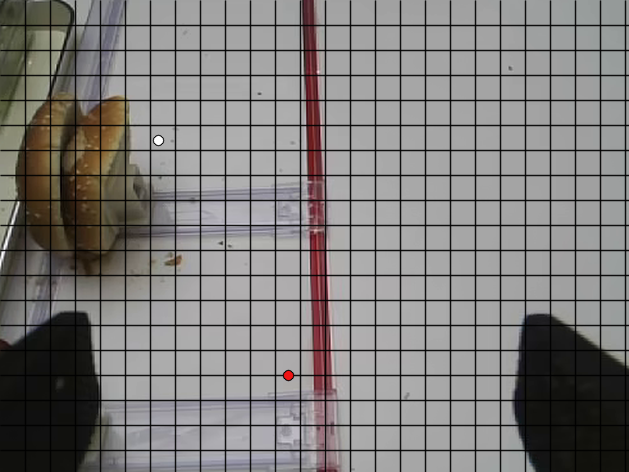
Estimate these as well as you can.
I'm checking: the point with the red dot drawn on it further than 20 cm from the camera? Yes
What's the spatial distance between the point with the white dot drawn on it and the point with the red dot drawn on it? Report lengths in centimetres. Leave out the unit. 18.8
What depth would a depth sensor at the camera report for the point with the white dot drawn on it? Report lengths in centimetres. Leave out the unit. 42.4
